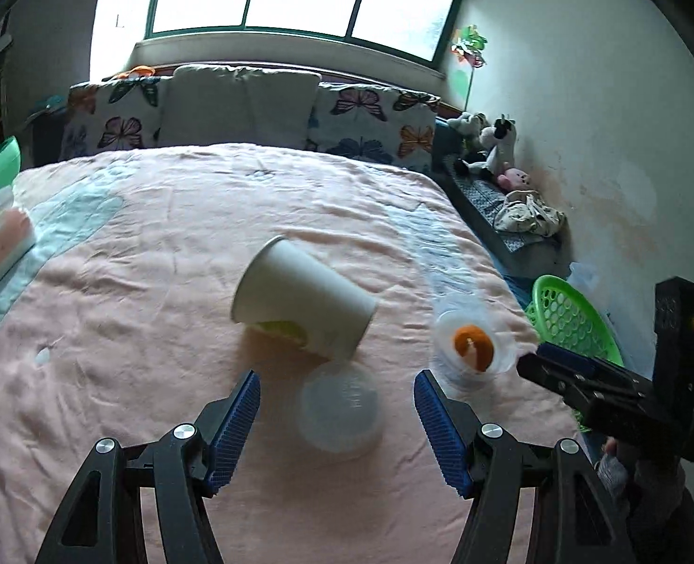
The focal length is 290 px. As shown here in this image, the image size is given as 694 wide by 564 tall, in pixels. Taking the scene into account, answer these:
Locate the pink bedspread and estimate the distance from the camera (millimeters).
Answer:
(147, 273), 221 millimeters

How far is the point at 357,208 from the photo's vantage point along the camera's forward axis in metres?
0.383

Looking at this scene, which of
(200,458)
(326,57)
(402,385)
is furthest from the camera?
(326,57)

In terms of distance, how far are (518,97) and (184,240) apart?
1.555 metres

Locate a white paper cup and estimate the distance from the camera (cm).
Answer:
[303,306], 17.5 cm

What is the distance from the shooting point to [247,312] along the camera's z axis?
176 millimetres

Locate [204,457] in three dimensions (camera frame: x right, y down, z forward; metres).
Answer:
(-0.040, 0.049, 0.063)

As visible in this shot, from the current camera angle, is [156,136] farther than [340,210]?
Yes

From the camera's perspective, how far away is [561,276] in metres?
0.939

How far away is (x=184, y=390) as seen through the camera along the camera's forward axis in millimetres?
162

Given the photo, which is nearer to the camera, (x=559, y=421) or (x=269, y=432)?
(x=269, y=432)

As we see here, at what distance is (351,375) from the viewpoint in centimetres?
16.8

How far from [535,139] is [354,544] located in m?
1.482

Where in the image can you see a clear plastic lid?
[340,412]

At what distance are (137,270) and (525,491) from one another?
0.396m

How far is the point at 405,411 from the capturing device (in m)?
0.195

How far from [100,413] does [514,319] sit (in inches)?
15.97

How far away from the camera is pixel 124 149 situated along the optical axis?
2.543 ft

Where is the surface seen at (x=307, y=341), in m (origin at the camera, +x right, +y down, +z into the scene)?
(-0.025, 0.038, 0.180)

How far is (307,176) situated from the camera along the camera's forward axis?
42.5cm
